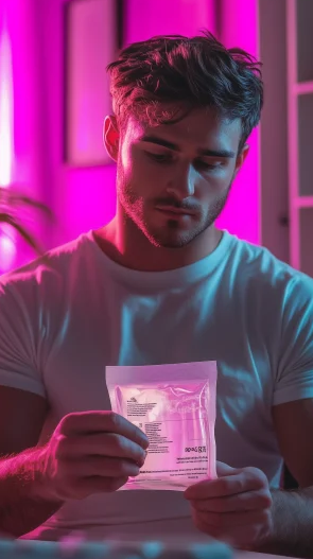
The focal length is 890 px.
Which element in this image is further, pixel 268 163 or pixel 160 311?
pixel 268 163

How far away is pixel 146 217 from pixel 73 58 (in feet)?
8.12

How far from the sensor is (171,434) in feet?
3.51

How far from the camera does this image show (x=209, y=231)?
1.50 meters

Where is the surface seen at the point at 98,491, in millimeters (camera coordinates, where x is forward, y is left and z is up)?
(1038, 67, -245)

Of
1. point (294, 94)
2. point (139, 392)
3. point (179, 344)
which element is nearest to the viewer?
point (139, 392)

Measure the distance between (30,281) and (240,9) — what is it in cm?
189

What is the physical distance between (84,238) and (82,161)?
87.4 inches

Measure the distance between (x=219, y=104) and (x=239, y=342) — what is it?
0.37 metres

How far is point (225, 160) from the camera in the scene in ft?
4.70

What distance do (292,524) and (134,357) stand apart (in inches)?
14.3

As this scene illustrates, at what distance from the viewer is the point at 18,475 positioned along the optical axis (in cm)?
118

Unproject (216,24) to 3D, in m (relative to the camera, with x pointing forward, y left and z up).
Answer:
(3.07, -0.21, 0.88)

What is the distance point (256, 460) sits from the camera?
1.36m

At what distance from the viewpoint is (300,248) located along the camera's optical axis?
2663 mm

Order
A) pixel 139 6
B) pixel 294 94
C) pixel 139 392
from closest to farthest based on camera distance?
pixel 139 392, pixel 294 94, pixel 139 6

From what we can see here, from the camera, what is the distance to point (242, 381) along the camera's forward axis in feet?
4.43

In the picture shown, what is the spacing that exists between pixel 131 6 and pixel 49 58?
1.98 ft

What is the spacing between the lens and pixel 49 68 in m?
3.91

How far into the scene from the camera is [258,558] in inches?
36.1

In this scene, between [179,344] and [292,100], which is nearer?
[179,344]

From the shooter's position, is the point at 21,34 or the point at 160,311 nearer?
the point at 160,311

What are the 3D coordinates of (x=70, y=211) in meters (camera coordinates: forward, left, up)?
(3.79, 0.36, 0.29)
